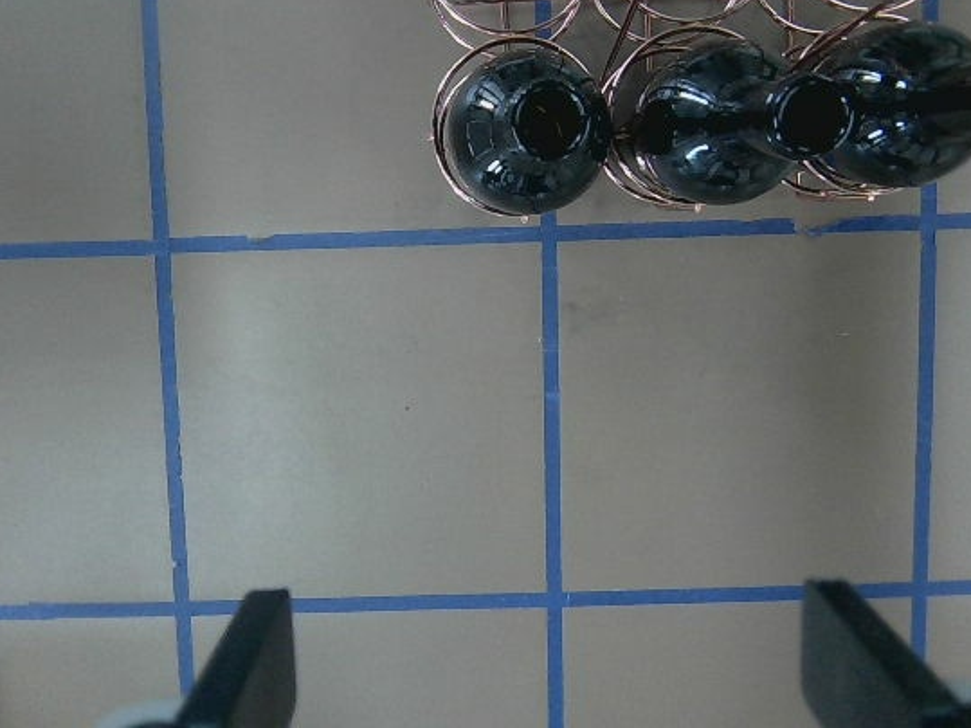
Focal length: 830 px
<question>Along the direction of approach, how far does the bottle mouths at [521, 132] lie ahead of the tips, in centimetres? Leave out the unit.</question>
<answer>11.5</answer>
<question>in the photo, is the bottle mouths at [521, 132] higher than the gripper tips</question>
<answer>yes</answer>
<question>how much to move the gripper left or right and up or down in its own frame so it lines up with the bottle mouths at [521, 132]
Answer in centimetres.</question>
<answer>right by 0.1, then up by 10.1</answer>
